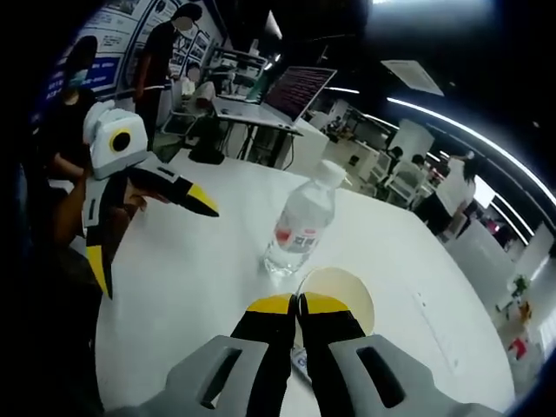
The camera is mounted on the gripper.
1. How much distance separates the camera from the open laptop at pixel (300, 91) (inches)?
21.2 inches
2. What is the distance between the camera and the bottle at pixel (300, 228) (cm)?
20.8 centimeters
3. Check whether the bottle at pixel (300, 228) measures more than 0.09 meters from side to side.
Nope
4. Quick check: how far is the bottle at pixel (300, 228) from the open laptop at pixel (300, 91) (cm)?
54.6 centimeters
